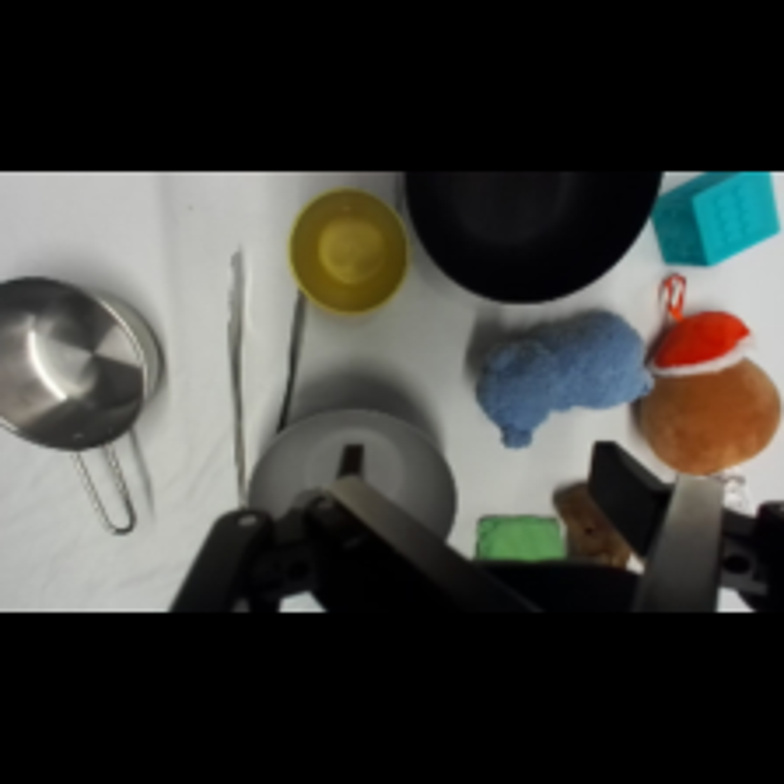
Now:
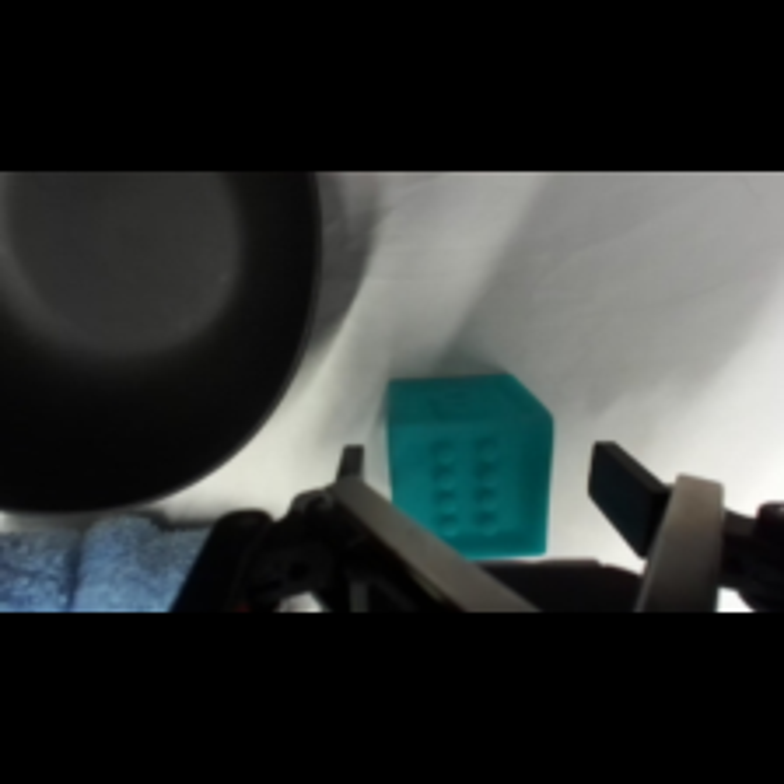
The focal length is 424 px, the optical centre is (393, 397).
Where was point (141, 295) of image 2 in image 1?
[516, 212]
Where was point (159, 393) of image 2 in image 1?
[543, 253]
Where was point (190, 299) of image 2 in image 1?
[538, 203]
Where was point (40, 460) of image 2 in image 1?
[531, 287]
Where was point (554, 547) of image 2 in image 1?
[752, 259]
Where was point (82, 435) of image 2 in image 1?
[531, 278]
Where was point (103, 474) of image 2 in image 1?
[562, 279]
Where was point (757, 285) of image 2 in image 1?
out of view
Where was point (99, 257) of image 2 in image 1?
[493, 201]
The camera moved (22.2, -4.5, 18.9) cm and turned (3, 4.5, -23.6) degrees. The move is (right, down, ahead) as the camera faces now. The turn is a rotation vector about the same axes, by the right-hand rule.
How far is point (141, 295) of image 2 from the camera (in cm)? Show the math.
Same point in image 1: (516, 212)
Lens distortion: small
Without the rotation = (516, 212) rotated by (-3, -4.5, 23.6) degrees = (536, 296)
Shift in x = 536 − 141 = 395 px
Pixels from centre = 536 − 393 = 143 px
Depth = (focal length × move right − pixels from centre × move ahead) / shift = (424 × 22.2 − 143 × 18.9) / 395 = (9412.8 − 2702.7) / 395 = 6710.1 / 395 = 17.0 cm
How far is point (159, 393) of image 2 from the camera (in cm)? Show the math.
Same point in image 1: (543, 253)
Lens distortion: small
Without the rotation = (543, 253) rotated by (-3, -4.5, 23.6) degrees = (544, 343)
Shift in x = 544 − 159 = 385 px
Pixels from centre = 544 − 393 = 151 px
Depth = (focal length × move right − pixels from centre × move ahead) / shift = (424 × 22.2 − 151 × 18.9) / 385 = (9412.8 − 2853.9) / 385 = 6558.9 / 385 = 17.0 cm
